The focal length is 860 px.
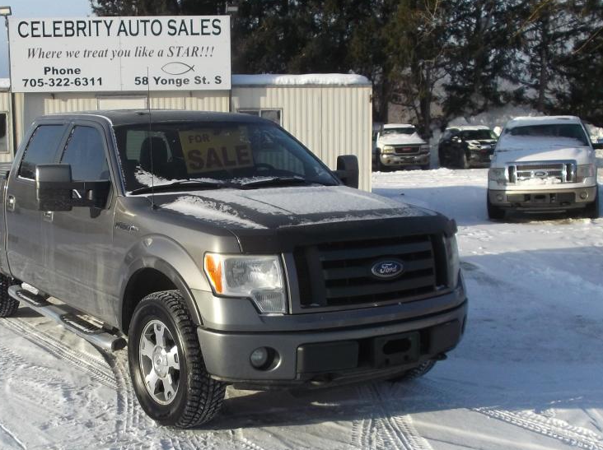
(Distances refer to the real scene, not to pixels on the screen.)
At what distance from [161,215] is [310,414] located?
1.53 metres

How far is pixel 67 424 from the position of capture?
502 cm

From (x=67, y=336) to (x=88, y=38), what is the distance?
1225 centimetres

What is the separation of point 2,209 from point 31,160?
0.64m

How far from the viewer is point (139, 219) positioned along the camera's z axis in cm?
517

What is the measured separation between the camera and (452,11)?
4022 cm

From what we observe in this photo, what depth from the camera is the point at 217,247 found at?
450 centimetres

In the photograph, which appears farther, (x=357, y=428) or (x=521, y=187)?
(x=521, y=187)

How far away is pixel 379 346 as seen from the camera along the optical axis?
4.62m

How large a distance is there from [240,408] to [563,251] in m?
7.33

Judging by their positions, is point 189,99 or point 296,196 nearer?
point 296,196

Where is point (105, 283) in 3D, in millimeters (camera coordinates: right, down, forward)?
(-1279, 383, 5517)

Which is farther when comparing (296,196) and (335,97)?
(335,97)

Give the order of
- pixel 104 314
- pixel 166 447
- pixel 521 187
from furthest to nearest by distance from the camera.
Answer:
1. pixel 521 187
2. pixel 104 314
3. pixel 166 447

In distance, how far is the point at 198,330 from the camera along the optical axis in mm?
4550

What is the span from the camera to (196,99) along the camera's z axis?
19014 mm

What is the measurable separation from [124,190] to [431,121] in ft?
122

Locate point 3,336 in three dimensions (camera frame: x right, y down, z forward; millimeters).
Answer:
(-2562, 958, 7178)

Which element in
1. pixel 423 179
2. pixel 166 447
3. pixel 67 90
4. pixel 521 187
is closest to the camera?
pixel 166 447

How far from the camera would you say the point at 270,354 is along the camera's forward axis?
447 cm

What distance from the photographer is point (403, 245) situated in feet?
15.9

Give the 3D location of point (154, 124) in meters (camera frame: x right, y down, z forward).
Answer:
(-1.02, -0.70, 5.92)

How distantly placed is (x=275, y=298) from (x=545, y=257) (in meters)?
7.40
